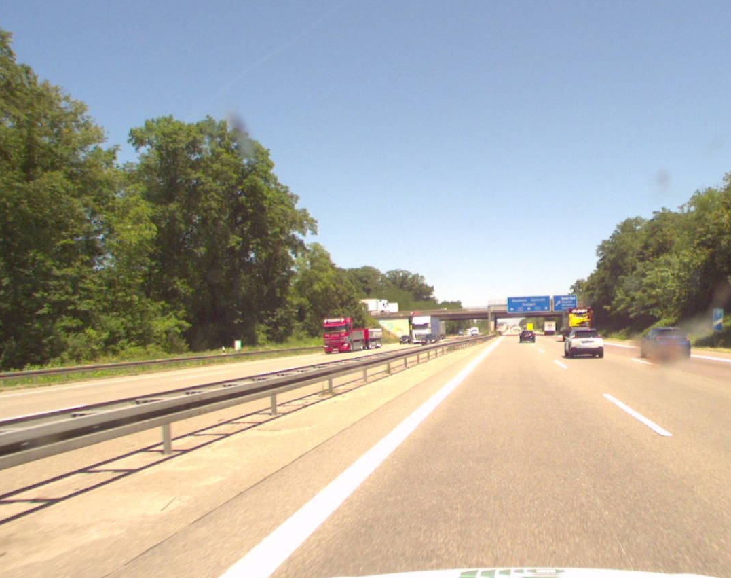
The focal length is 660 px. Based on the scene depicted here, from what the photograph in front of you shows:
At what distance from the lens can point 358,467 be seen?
7657 mm

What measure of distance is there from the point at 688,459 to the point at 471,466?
254 cm

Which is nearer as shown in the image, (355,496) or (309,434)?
(355,496)

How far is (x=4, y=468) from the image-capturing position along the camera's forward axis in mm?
6170

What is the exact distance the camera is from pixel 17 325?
54.7m

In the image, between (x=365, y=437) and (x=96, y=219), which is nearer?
(x=365, y=437)

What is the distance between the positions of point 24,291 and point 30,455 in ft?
177

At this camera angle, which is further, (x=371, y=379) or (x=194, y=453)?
(x=371, y=379)

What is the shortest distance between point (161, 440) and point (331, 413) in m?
3.21

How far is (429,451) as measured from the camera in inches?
333

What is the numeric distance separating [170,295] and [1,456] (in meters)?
77.8

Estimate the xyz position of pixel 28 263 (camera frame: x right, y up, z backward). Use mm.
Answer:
(-27102, 1896, -62541)

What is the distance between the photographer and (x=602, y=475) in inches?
252

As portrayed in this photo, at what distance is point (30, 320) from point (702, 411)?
53994mm

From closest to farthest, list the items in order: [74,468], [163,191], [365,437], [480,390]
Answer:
[74,468] → [365,437] → [480,390] → [163,191]

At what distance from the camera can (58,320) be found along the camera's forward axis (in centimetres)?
6289

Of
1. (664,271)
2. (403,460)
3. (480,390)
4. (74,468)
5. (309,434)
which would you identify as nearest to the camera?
(403,460)

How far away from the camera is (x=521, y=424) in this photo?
1039cm

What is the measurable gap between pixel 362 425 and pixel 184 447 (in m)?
2.71

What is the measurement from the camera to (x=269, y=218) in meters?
83.4

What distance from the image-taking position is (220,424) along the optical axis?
12.5 meters

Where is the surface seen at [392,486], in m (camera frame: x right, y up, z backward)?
(0.32, -1.95, -6.58)

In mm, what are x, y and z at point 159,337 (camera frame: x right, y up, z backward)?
(-20648, -5222, -75619)
